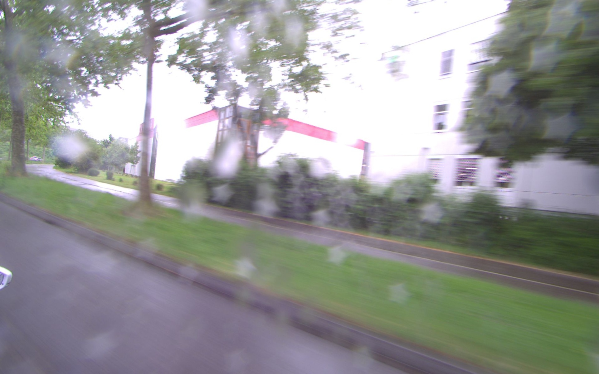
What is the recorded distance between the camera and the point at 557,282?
24.7ft

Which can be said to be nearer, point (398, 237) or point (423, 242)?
point (423, 242)

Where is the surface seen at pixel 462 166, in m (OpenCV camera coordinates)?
(11.27, -1.94, 21.53)

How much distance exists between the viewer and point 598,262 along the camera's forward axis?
8825 mm

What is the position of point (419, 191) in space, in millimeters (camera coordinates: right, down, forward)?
(4585, -146, 11933)

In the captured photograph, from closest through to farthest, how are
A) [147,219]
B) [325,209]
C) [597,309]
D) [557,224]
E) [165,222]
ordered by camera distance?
1. [597,309]
2. [165,222]
3. [147,219]
4. [557,224]
5. [325,209]

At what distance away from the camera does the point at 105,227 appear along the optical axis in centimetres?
718

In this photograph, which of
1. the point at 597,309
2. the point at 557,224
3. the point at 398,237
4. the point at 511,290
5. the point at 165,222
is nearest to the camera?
the point at 597,309

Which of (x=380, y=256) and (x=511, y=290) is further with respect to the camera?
(x=380, y=256)

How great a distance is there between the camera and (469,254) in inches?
389

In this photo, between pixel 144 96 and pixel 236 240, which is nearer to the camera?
pixel 236 240

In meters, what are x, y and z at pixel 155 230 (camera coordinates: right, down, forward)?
(-3.45, 0.81, 7.31)

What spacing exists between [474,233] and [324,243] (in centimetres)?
542

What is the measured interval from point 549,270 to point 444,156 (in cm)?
1477

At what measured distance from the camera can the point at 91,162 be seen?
34991 millimetres

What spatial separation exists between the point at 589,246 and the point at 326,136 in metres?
31.8

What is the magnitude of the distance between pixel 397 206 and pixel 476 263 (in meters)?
3.90

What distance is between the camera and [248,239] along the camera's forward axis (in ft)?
24.5

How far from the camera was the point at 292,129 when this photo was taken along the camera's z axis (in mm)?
35979

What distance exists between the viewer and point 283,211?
14.5 m

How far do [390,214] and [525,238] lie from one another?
4.61 metres

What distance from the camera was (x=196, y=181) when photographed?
721 inches

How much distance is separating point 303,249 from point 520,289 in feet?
14.9
